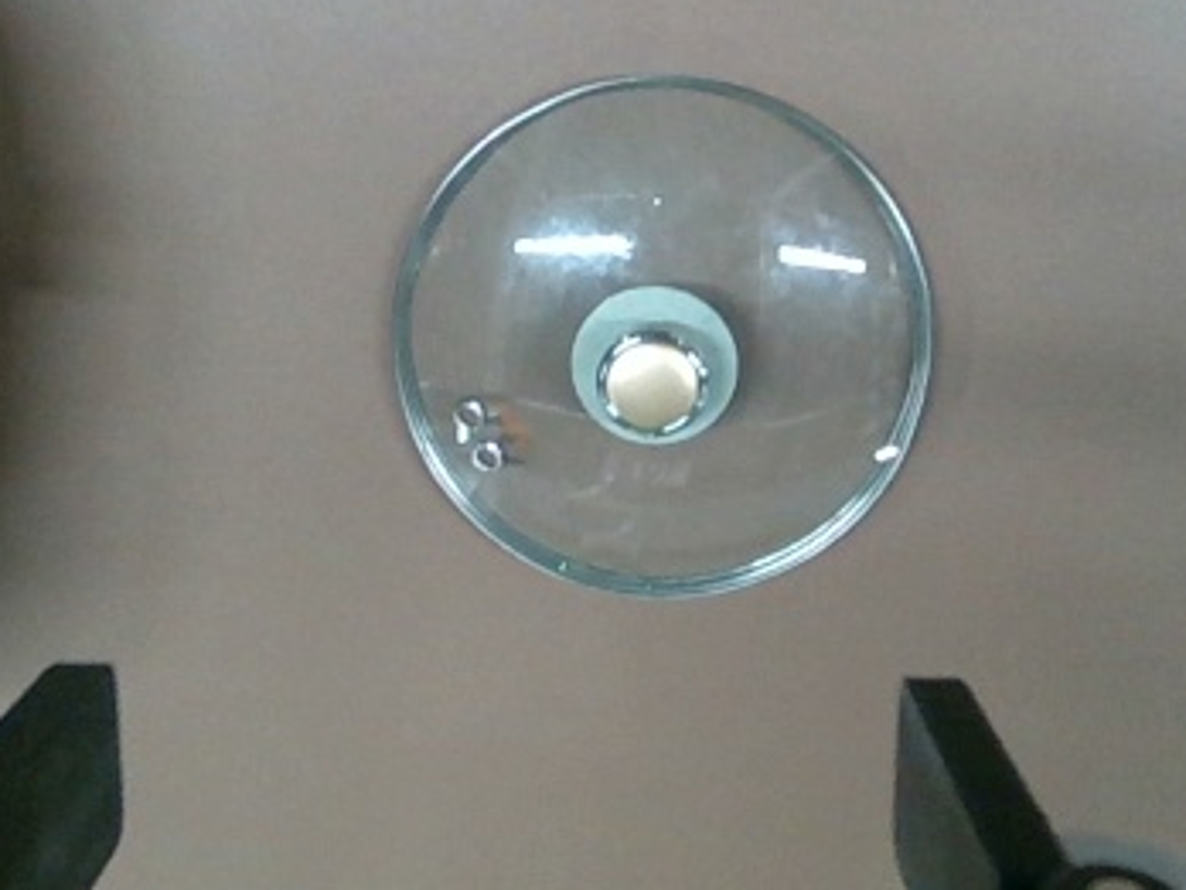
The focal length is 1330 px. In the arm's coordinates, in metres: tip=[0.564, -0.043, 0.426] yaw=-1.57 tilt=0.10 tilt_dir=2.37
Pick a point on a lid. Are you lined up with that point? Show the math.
Lid: at (662, 305)
Where the gripper would land: (636, 237)
Error right in the picture ≈ 0.011 m
Error up in the picture ≈ -0.025 m
Picture right, in the arm's axes = (cos(yaw), sin(yaw)) = (cos(-1.57), sin(-1.57)) = (0.001, -1.000)
Picture up, in the arm's axes = (-sin(yaw), cos(yaw)) = (1.000, 0.001)
Move = error right · picture right + error up · picture up = 0.011 · (0.001, -1.000) + (-0.025) · (1.000, 0.001) = (-0.025, -0.011) m
New position = tip + move = (0.564, -0.043) + (-0.025, -0.011) = (0.539, -0.054) m
Distance to move = √((-0.025)² + (-0.011)²) = 0.027 m
Lined up (within 0.02 m)? 0.027 ≥ 0.02, so no
